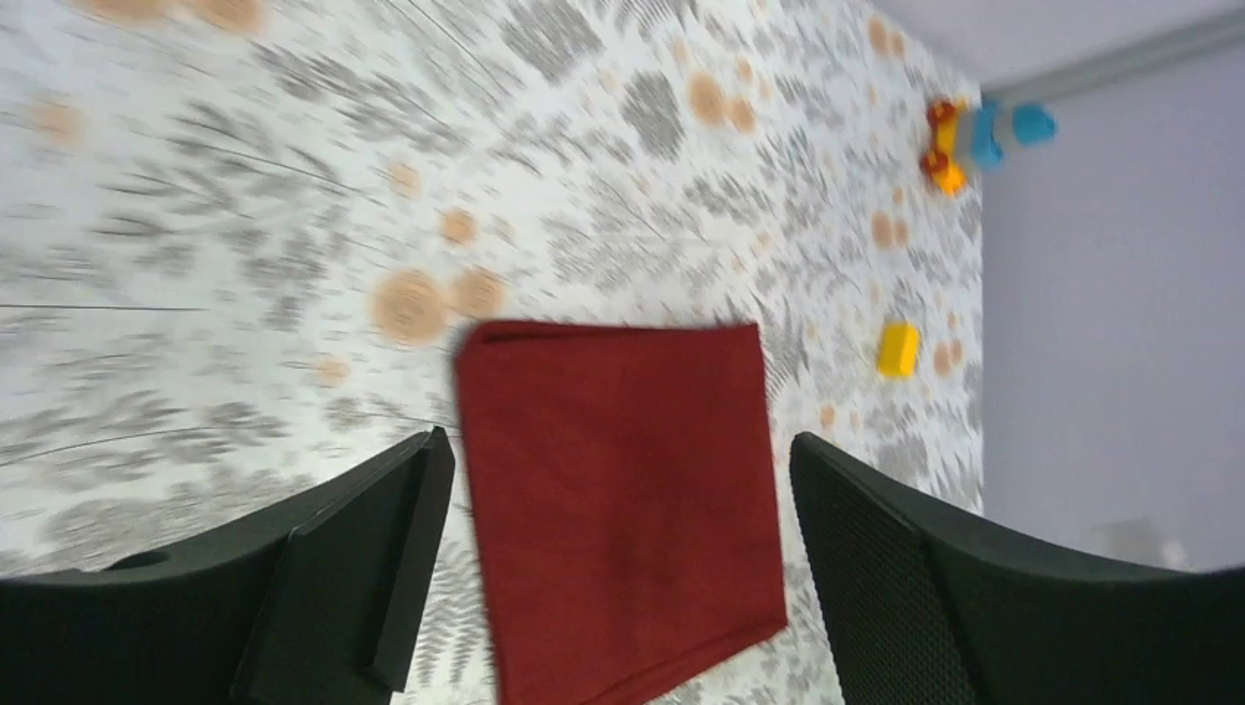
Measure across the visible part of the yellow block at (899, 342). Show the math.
Real size ≈ 5.3 cm
Opposite edges: (894, 376), (903, 324)
Apparent size = sqrt((903 - 894)^2 + (376 - 324)^2) = 53 px
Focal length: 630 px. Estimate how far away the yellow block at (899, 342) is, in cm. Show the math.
Distance = focal length * real size / apparent size = 630 * 5.3 / 53 = 63.0 cm
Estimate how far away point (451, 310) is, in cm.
34.9
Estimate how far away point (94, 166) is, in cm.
25.4
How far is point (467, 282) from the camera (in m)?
0.355
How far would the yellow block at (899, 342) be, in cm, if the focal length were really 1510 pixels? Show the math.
Distance = focal length * real size / apparent size = 1510 * 5.3 / 53 = 151.0 cm
